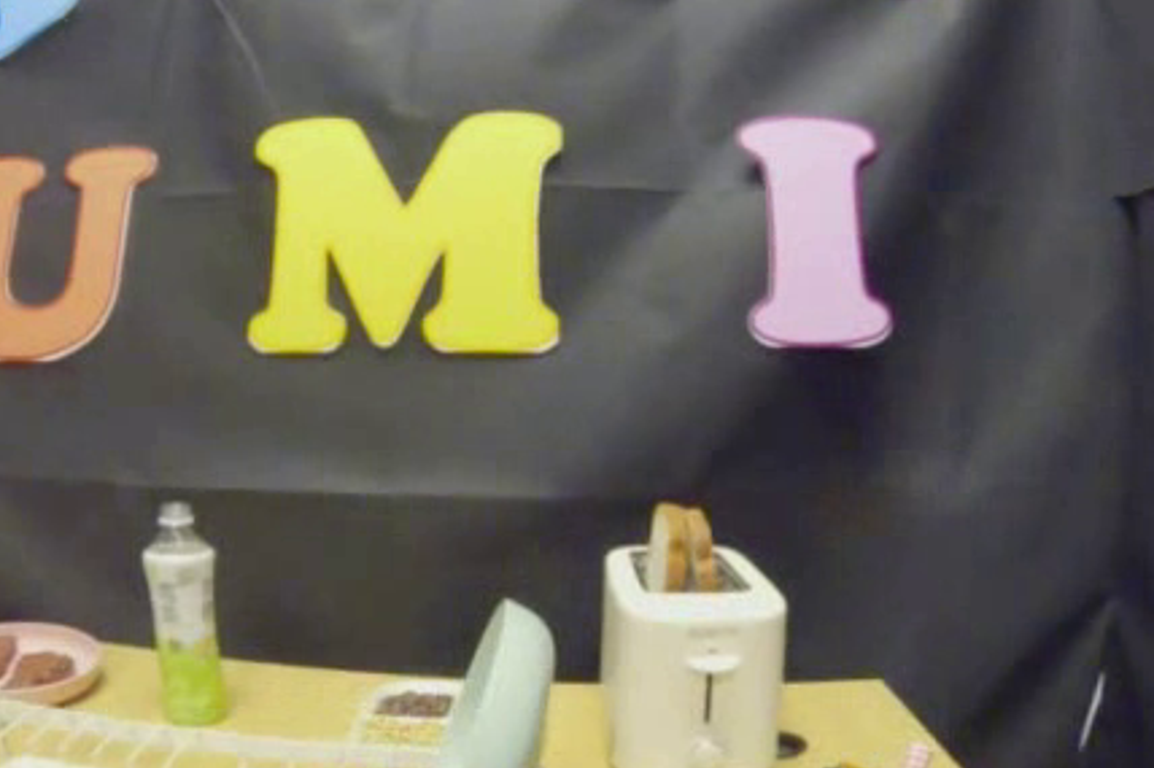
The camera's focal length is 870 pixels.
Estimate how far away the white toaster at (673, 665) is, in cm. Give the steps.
Real size ≈ 12.8 cm
Edge pixels: (602, 665), (783, 665)
Size in pixels = 783 − 602 = 181 px
Distance = focal length × real size / size in pixels = 870 × 12.8 / 181 = 61.5 cm
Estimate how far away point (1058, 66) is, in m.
0.920
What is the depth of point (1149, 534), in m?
0.895
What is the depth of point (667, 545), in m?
0.687
